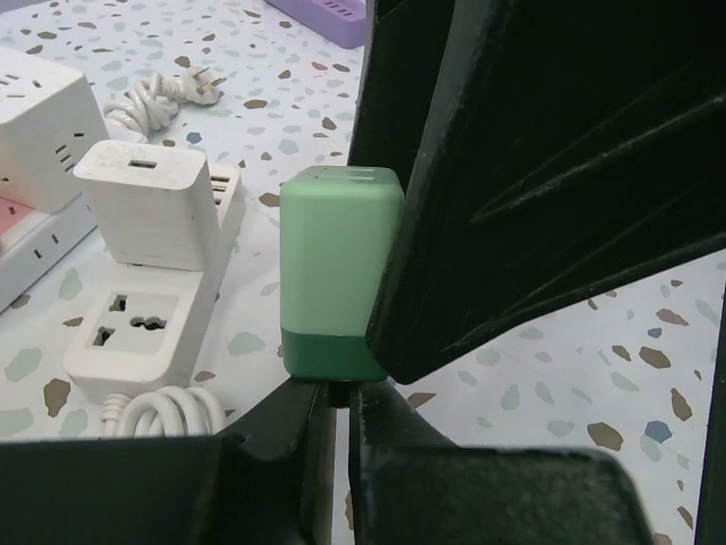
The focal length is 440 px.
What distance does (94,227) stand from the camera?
0.287 meters

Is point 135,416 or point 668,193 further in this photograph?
point 135,416

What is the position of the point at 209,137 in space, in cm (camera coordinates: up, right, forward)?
(11.3, -13.2, 36.0)

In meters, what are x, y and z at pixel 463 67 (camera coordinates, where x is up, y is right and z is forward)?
(0.029, 0.013, 0.062)

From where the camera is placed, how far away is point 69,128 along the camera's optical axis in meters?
0.242

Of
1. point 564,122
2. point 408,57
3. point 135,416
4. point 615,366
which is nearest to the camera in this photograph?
point 564,122

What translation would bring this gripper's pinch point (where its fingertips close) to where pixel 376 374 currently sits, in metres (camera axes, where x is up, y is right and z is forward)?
(0.002, 0.009, -0.049)

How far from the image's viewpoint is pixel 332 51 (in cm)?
47.9

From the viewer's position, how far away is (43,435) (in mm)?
206

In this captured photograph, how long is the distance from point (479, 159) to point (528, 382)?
0.697 ft

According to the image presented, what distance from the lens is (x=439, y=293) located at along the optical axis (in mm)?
81

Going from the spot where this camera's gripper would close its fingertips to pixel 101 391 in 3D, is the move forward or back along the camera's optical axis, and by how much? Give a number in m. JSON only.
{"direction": "forward", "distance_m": 0.056}

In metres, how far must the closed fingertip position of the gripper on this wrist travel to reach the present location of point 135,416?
0.112

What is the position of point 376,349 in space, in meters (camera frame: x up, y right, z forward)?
(-0.015, 0.001, 0.088)

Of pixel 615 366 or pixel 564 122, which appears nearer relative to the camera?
pixel 564 122

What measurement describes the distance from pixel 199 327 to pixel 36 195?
0.384ft

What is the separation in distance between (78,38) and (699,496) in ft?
2.016

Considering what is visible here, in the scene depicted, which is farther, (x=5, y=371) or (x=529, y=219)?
(x=5, y=371)

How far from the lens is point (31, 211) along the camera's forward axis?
250mm

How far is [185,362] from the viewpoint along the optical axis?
0.730ft

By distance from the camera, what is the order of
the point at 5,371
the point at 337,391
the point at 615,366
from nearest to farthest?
the point at 337,391 → the point at 5,371 → the point at 615,366

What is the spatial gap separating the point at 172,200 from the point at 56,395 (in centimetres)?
11.6

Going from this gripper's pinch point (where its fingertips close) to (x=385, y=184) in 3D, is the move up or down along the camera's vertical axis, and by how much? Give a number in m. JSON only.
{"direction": "up", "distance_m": 0.043}

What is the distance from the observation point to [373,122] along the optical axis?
13.5cm

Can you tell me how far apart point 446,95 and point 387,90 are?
0.072 metres

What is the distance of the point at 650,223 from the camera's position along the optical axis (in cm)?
7.6

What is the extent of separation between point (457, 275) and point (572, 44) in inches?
1.55
